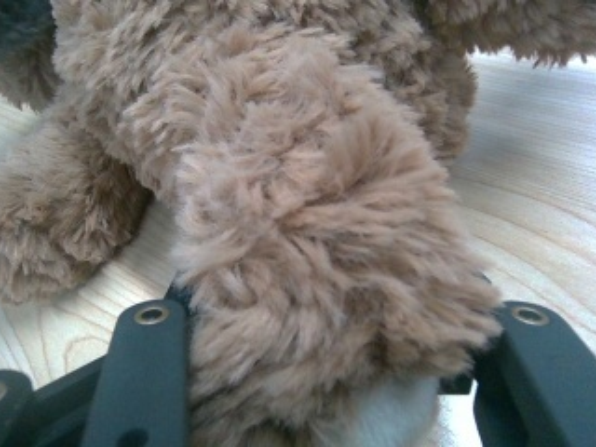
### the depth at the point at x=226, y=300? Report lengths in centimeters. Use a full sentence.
From the lens, the point at x=226, y=300 is about 6.7 cm away.

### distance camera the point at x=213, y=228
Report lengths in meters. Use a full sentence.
The camera is separated from the point at x=213, y=228 by 0.070 m.

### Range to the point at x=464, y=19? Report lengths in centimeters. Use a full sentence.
The range from the camera to the point at x=464, y=19 is 11.4 cm.

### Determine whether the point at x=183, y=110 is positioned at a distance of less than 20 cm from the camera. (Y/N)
Y

